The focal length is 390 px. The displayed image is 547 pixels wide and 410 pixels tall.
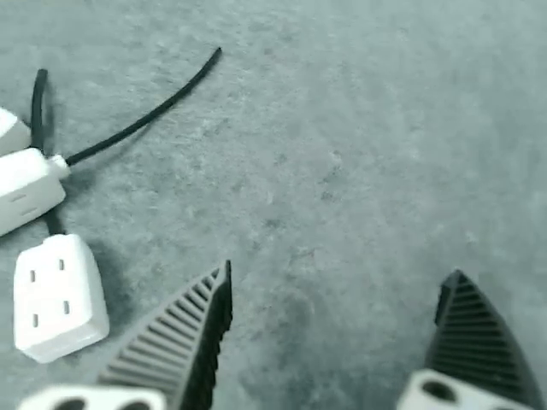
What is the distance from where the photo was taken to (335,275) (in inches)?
6.41

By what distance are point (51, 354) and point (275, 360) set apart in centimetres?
8.4

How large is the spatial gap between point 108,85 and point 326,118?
122mm

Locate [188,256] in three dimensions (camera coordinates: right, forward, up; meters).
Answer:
(-0.033, 0.167, -0.023)

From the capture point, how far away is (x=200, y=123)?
0.195 m

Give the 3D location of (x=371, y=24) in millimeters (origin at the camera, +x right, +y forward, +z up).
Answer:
(62, 227, 105)

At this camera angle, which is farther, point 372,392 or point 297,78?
point 297,78

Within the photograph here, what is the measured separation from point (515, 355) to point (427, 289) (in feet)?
0.262

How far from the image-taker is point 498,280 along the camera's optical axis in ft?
0.536

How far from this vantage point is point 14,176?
0.165 metres

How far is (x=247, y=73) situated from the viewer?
0.210 m

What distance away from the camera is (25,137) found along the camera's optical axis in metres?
0.188

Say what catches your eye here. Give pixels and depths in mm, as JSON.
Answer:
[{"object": "white socket", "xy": [56, 294], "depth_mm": 144}]

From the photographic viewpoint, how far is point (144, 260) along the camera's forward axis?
0.544 feet

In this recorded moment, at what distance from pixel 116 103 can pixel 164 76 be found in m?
0.030

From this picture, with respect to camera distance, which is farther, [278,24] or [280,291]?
[278,24]

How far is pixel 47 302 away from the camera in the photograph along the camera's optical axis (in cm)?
14.3
